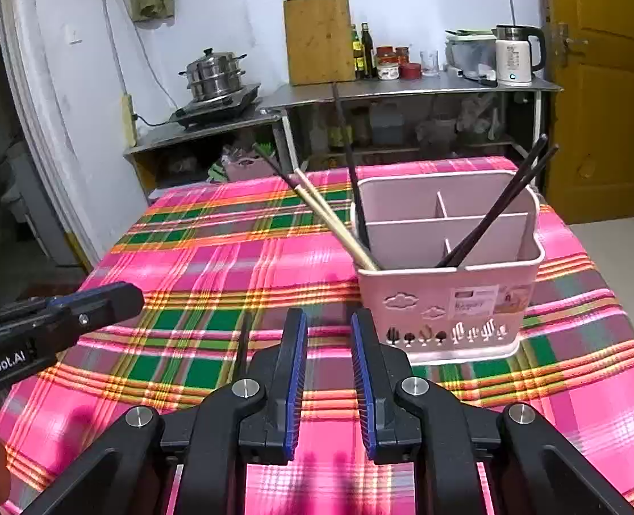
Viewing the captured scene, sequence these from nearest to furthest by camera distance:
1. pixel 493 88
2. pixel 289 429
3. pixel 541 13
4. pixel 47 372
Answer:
pixel 289 429 → pixel 47 372 → pixel 493 88 → pixel 541 13

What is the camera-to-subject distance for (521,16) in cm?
118.4

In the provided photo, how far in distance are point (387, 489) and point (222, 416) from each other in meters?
0.21

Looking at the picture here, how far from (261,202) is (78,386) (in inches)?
17.21

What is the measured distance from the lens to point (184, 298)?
43.6 centimetres

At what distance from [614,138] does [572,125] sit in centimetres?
29.8

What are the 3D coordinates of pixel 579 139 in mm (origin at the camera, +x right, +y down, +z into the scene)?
(1178, -509, 1176)

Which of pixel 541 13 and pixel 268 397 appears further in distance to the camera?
pixel 541 13

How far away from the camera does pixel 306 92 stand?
52.97 inches

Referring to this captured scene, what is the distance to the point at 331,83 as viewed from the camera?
1460 mm

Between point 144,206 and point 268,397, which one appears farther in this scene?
point 144,206

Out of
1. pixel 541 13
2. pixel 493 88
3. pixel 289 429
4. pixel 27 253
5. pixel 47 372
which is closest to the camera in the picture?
pixel 289 429

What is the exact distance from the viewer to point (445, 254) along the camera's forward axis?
0.908 ft

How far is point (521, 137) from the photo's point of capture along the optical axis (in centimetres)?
132.7

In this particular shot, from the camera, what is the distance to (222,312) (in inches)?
15.96

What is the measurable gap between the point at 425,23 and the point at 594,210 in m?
1.27

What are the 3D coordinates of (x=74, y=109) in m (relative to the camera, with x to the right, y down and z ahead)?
(-0.958, -0.555, 1.032)

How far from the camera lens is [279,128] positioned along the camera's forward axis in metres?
1.27

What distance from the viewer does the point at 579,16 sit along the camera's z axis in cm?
85.1

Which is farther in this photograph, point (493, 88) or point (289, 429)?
point (493, 88)

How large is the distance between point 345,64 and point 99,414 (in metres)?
1.58

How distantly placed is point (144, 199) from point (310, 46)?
3.506ft

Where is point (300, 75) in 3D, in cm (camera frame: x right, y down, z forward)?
(-8.2, -86.6, 150.8)
